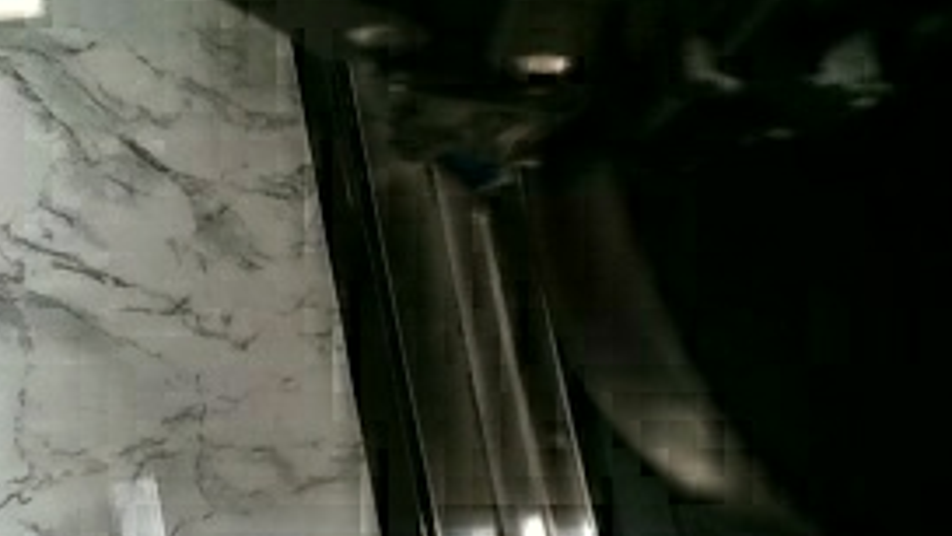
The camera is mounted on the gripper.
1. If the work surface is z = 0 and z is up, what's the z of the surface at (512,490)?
4.2cm
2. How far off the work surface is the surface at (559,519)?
4.4cm
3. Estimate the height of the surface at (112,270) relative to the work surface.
0.0cm
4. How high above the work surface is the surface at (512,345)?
4.4cm
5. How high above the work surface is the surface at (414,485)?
3.4cm
